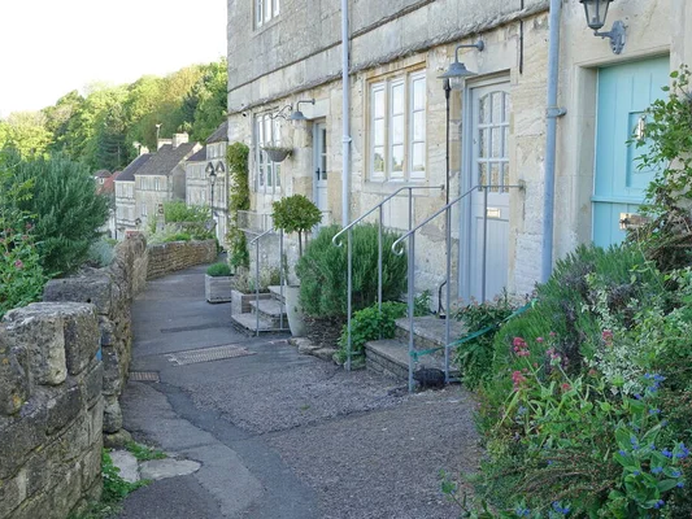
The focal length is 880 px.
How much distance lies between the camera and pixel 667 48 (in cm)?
605

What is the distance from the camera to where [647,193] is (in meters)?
5.87

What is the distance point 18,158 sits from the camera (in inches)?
350

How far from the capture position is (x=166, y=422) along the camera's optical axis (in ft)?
23.2

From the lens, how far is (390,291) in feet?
31.2

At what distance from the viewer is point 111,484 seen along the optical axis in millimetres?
5042

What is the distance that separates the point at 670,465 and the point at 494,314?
3976 mm

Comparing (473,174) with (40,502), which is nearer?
(40,502)

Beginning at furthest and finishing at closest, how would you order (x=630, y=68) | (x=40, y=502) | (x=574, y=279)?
(x=630, y=68) > (x=574, y=279) > (x=40, y=502)

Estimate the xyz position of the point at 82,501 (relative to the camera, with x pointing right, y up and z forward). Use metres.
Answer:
(-1.39, -1.28, 4.63)

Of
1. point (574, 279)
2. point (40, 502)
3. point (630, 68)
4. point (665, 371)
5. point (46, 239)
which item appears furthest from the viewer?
point (46, 239)

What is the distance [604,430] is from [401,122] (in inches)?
290

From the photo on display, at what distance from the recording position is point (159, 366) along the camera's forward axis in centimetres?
979

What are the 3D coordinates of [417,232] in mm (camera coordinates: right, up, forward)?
(798, 298, 9852)

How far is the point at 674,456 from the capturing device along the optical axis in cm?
287

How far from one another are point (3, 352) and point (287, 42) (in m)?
10.8

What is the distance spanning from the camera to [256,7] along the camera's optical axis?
15.8 m

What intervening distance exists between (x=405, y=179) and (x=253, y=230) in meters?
5.65

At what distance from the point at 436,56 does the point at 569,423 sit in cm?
631

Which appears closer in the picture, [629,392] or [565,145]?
[629,392]

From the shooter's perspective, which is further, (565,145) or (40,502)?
(565,145)

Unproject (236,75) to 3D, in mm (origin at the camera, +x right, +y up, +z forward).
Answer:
(-2108, 3551, 16996)

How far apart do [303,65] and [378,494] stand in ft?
31.0
